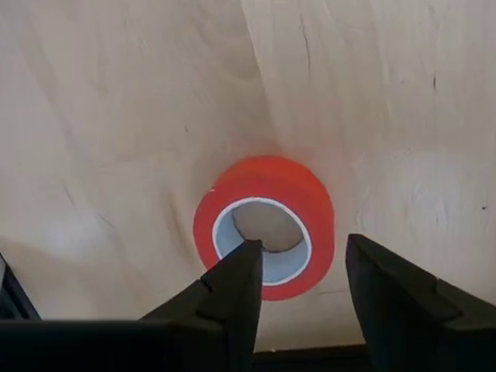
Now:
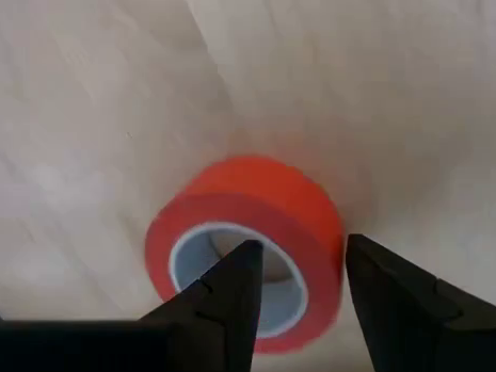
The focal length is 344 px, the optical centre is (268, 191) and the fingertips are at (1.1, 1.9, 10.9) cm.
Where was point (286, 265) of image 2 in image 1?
[300, 229]
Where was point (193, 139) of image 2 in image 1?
[233, 138]
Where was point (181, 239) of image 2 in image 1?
[225, 210]
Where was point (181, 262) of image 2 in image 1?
[221, 229]
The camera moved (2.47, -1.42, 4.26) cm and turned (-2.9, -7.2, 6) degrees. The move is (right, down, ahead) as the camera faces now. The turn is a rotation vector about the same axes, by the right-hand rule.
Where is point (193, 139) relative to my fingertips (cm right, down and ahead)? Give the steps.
Match in image 1: (233, 138)
Lens distortion: small
Without the rotation = (233, 138) rotated by (2.9, 7.2, -6) degrees = (270, 122)
Disparity in x = 270 - 193 = 77 px
Pixels from centre = 270 - 268 = 2 px
Depth = (focal length * move right - pixels from centre * move ahead) / disparity = (344 * 2.47 - 2 * 4.26) / 77 = (849.68 - 8.52) / 77 = 841.16 / 77 = 10.9 cm
Right of the camera = (x - centre x) * depth / focal length = (193 - 268) * 10.9 / 344 = -2.4 cm
Down from the camera = (y - centre y) * depth / focal length = (139 - 191) * 10.9 / 344 = -1.6 cm
From the fingertips = (right, down, depth) - fingertips = (-2.4, -1.6, 10.9) - (1.1, 1.9, 10.9) = (-3.5, -3.5, 0.0) cm
If I closed now, would that point be between the fingertips? no
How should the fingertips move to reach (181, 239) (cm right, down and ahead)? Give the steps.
Match in image 1: (225, 210)
Lens distortion: small
Without the rotation = (225, 210) rotated by (2.9, 7.2, -6) degrees = (270, 195)
Disparity in x = 270 - 181 = 89 px
Pixels from centre = 270 - 268 = 2 px
Depth = (focal length * move right - pixels from centre * move ahead) / disparity = (344 * 2.47 - 2 * 4.26) / 89 = (849.68 - 8.52) / 89 = 841.16 / 89 = 9.5 cm
Right of the camera = (x - centre x) * depth / focal length = (181 - 268) * 9.5 / 344 = -2.4 cm
Down from the camera = (y - centre y) * depth / focal length = (239 - 191) * 9.5 / 344 = 1.3 cm
From the fingertips = (right, down, depth) - fingertips = (-2.4, 1.3, 9.5) - (1.1, 1.9, 10.9) = (-3.5, -0.6, -1.4) cm
If I closed now, would that point be between the fingertips? maybe
